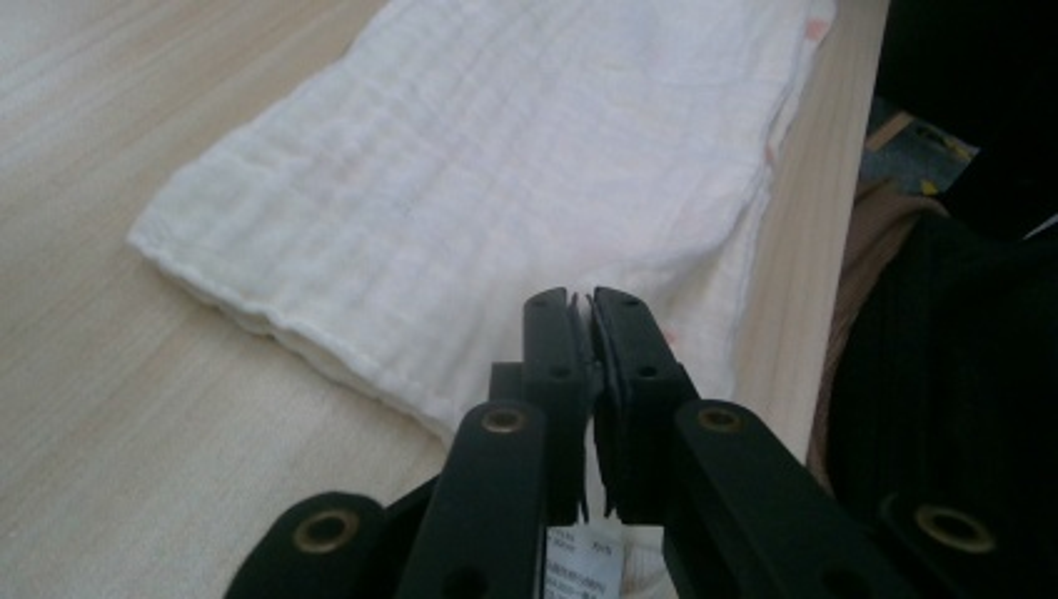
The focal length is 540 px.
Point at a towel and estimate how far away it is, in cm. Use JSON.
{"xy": [527, 146], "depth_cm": 17.0}
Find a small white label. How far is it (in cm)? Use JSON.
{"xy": [585, 555], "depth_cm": 9.9}
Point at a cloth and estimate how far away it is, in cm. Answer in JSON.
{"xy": [887, 210], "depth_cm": 29.5}
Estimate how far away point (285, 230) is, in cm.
13.7
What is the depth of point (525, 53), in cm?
18.8
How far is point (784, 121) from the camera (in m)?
0.213
